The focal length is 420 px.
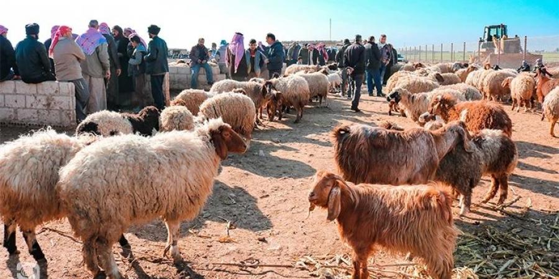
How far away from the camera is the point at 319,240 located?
4809mm

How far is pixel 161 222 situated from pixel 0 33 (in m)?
6.66

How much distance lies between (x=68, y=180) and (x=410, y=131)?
3.71 meters

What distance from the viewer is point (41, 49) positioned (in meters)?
8.49

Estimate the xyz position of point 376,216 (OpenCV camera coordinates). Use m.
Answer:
(0.86, 0.69, 3.68)

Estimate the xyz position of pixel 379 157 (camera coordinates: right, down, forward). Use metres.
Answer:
(1.19, 0.21, 4.94)

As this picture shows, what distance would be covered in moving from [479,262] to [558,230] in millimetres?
1569

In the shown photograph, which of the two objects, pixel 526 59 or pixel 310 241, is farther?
pixel 526 59

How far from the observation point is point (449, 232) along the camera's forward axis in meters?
3.58

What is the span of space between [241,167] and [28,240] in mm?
3838

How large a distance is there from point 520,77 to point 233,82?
8880 mm

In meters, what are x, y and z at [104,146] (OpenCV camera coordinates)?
(-1.62, 0.06, 3.84)

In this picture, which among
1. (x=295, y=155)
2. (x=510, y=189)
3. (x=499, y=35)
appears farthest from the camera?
(x=499, y=35)

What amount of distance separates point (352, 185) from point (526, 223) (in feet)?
9.21

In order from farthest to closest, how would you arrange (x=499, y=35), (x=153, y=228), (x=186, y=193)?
(x=499, y=35) → (x=153, y=228) → (x=186, y=193)

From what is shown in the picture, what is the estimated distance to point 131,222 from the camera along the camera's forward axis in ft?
12.7

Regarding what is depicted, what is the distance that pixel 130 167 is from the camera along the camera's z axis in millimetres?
3766

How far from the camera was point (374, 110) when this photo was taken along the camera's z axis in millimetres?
13289

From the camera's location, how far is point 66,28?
8.52 meters

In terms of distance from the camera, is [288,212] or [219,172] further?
[219,172]

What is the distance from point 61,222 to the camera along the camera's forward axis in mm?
4988

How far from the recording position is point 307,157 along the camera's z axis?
8.14m
